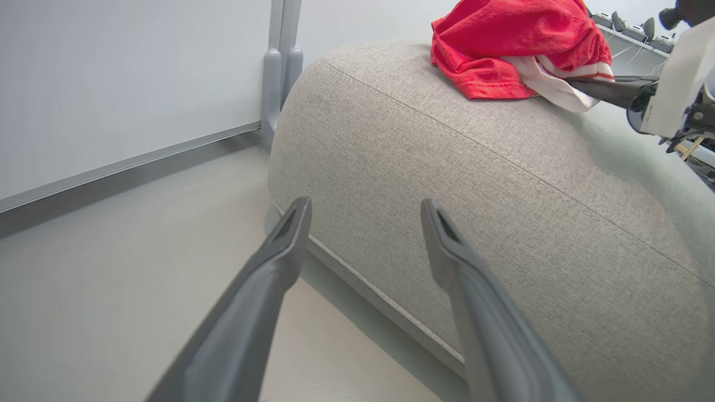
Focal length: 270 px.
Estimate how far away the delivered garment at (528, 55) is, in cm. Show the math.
Actual size ≈ 17.6 cm
Opposite edges: (432, 55), (611, 55)
Size in the image = 611 - 432 = 179 px
Distance from the camera = focal length · actual size / size in the image = 270 · 17.6 / 179 = 26.5 cm
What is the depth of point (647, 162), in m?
0.258
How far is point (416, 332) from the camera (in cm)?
34.3
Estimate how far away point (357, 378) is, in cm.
36.3
